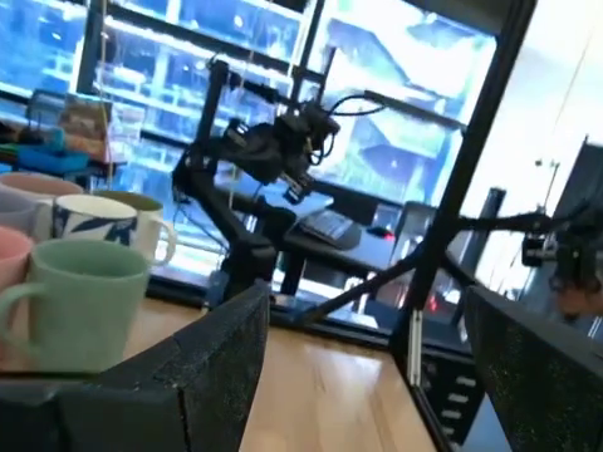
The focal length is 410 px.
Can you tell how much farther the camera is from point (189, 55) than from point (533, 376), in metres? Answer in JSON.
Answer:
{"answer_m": 3.19}
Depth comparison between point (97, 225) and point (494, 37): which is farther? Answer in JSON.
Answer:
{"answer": "point (494, 37)"}
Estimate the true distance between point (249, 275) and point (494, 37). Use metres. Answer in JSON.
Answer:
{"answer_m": 3.33}
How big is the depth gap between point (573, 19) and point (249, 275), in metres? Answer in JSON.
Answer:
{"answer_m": 1.96}
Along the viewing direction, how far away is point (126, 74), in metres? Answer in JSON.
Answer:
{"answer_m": 3.26}
